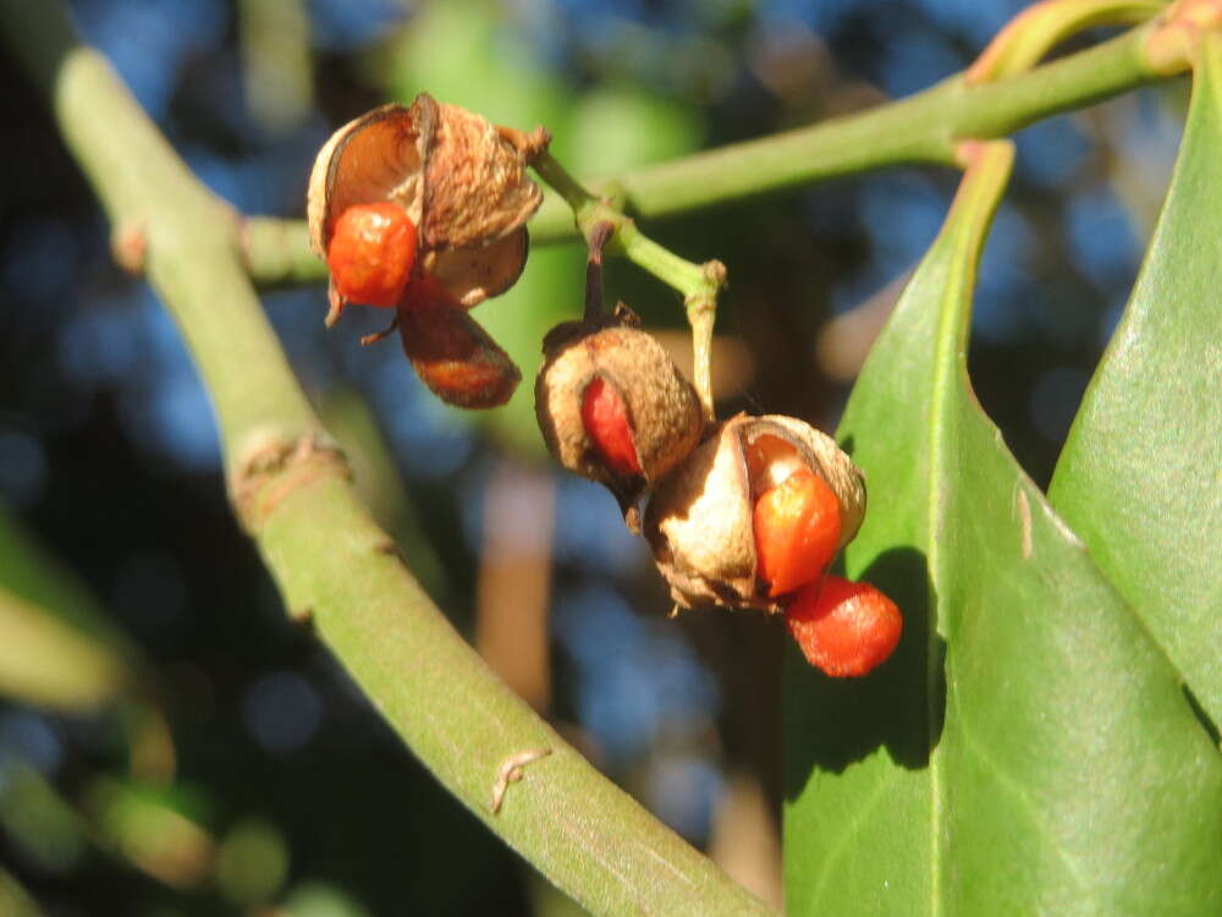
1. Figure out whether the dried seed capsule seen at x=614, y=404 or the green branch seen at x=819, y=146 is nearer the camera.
the dried seed capsule
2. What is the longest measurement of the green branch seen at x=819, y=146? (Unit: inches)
approximately 1.7 in
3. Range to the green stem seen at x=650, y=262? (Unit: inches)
approximately 3.6 in
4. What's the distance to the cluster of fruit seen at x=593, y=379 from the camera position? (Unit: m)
approximately 0.085 m
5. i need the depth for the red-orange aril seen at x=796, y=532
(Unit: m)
approximately 0.084 m
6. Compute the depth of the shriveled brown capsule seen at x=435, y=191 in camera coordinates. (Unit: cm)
approximately 8.8 cm
